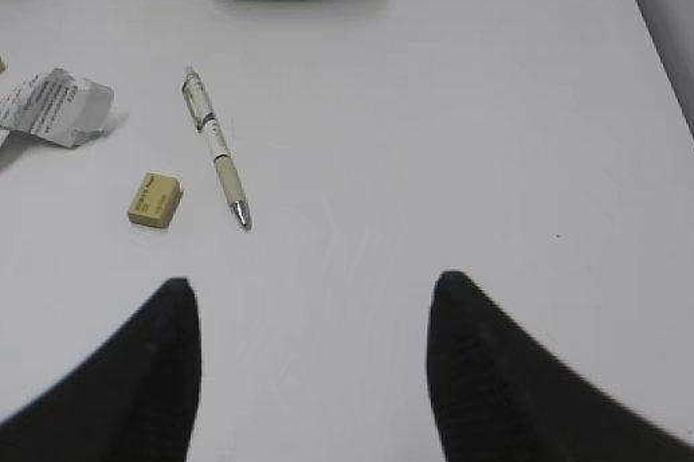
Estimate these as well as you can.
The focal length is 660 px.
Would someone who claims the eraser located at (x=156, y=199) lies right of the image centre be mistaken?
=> yes
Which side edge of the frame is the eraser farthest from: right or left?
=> right
